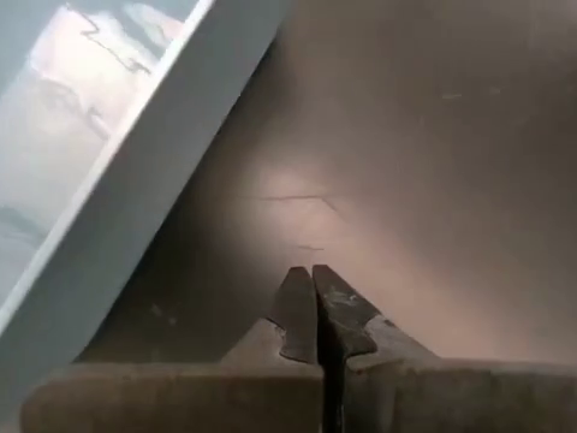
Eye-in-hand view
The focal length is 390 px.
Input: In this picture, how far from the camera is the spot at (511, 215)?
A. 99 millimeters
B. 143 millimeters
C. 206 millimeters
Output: C
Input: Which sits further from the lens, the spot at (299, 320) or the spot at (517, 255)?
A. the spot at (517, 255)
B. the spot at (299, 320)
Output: A
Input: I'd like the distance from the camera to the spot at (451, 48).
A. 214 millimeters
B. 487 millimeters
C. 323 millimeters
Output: A
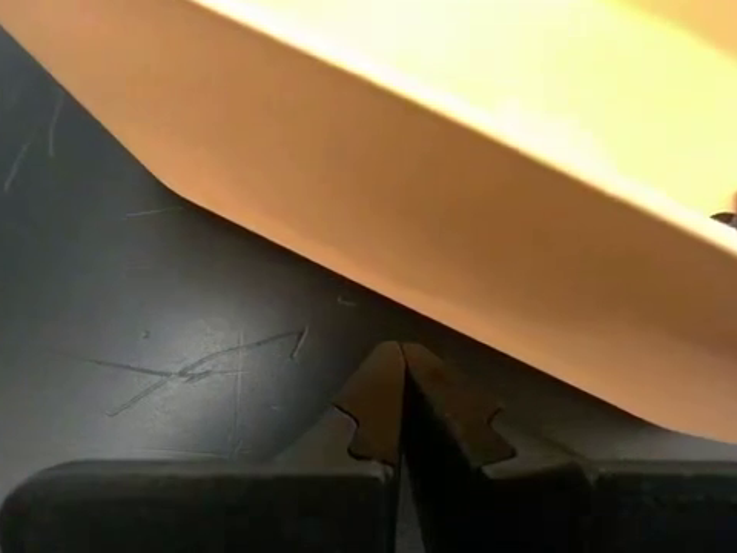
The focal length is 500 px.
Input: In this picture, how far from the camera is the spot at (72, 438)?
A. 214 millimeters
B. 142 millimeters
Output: B
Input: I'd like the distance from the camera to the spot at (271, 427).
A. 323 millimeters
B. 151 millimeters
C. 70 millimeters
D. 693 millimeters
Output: B
